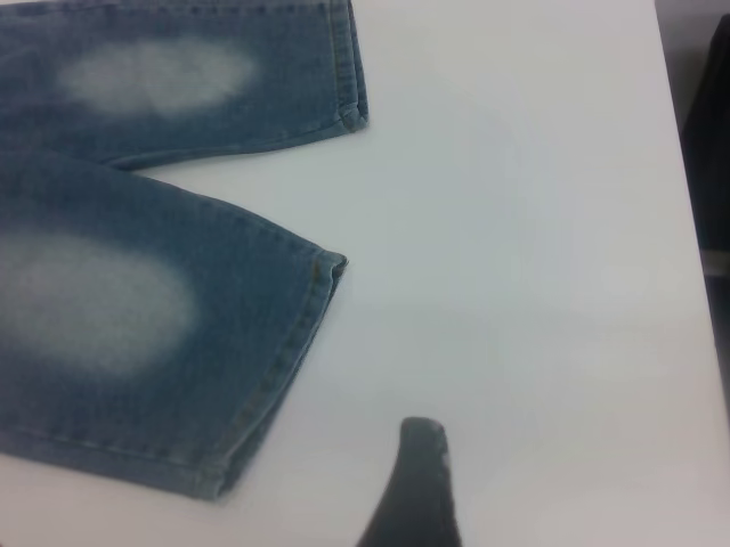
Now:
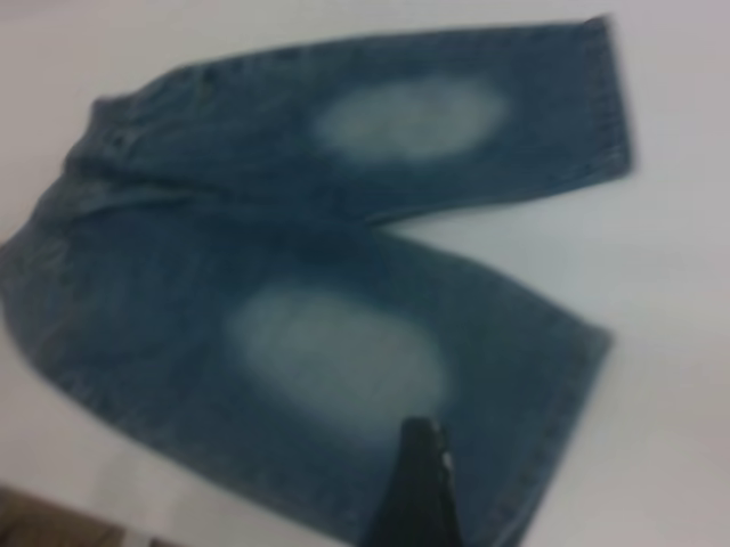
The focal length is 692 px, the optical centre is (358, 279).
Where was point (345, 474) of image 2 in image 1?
[84, 404]
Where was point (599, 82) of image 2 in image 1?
[336, 52]
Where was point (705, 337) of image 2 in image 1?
[421, 257]
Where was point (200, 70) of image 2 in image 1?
out of view
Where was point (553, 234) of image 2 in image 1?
[296, 177]
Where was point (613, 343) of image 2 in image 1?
[347, 263]
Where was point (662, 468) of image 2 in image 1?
[385, 364]
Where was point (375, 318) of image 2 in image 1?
[122, 256]
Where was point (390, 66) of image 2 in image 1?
[142, 27]
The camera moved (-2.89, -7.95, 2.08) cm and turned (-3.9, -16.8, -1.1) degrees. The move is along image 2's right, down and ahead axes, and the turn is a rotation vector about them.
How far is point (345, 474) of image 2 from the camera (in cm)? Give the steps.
In image 1: (84, 404)
Lens distortion: small
With the camera's turn undone = (84, 404) rotated by (3.9, 16.8, 1.1) degrees = (300, 346)
Shift in y = 346 - 474 = -128 px
Pixels from centre = 346 - 279 = 67 px
Depth = (focal length * move down - pixels from centre * move ahead) / shift = (692 * (-7.95) - 67 * 2.08) / (-128) = (-5501.4 - 139.36) / (-128) = -5640.76 / (-128) = 44.1 cm
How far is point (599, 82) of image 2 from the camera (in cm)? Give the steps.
In image 1: (336, 52)
Lens distortion: small
With the camera's turn undone = (336, 52) rotated by (3.9, 16.8, 1.1) degrees = (551, -9)
Shift in y = -9 - 82 = -91 px
Pixels from centre = -9 - 279 = -288 px
Depth = (focal length * move down - pixels from centre * move ahead) / shift = (692 * (-7.95) - (-288) * 2.08) / (-91) = (-5501.4 - (-599.04)) / (-91) = -4902.36 / (-91) = 53.9 cm
